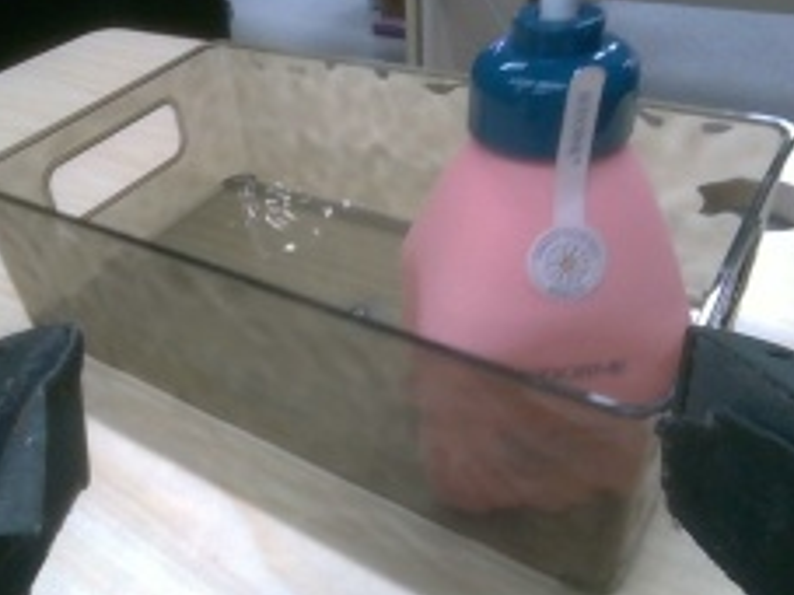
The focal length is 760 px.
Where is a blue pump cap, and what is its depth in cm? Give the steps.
Location: (529, 64)
Endpoints: (554, 22), (554, 159)
Size in the image = 159 - 22 = 137 px
True size ≈ 2.9 cm
Distance from the camera = focal length * true size / size in the image = 760 * 2.9 / 137 = 16.1 cm
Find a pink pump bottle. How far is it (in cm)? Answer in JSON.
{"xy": [543, 288], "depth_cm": 17.6}
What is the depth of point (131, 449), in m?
0.275
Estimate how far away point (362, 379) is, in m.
0.210
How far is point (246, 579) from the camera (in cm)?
22.9
